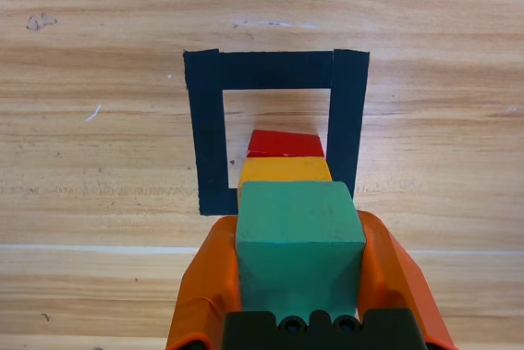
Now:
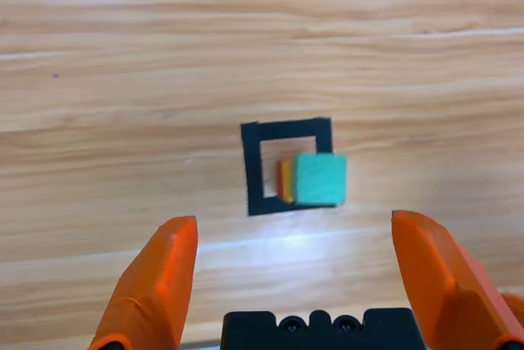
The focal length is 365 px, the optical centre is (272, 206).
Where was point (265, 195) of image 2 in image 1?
[230, 185]
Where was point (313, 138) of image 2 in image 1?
[327, 93]
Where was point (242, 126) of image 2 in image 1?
[187, 57]
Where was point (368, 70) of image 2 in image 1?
out of view
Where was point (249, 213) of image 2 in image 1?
[201, 210]
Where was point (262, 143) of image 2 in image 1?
[225, 93]
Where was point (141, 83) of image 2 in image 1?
out of view
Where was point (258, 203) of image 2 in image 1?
[219, 196]
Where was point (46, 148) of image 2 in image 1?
out of view
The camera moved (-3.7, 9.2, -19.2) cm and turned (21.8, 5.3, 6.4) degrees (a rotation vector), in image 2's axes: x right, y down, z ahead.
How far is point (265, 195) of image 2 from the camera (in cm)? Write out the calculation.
Match in image 1: (230, 185)
Lens distortion: small
Without the rotation = (230, 185) rotated by (-21.8, -5.3, -6.4) degrees = (198, 336)
Parallax in y = 336 - 195 = 141 px
Pixels from centre = 336 - 206 = 130 px
Depth = (focal length * move down - pixels from centre * move ahead) / parallax = (365 * 9.2 - 130 * (-19.2)) / 141 = (3358 - (-2496)) / 141 = 5854 / 141 = 41.5 cm
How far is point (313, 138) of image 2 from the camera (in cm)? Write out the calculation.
Match in image 1: (327, 93)
Lens distortion: small
Without the rotation = (327, 93) rotated by (-21.8, -5.3, -6.4) degrees = (286, 232)
Parallax in y = 232 - 138 = 94 px
Pixels from centre = 232 - 206 = 26 px
Depth = (focal length * move down - pixels from centre * move ahead) / parallax = (365 * 9.2 - 26 * (-19.2)) / 94 = (3358 - (-499.2)) / 94 = 3857.2 / 94 = 41.0 cm
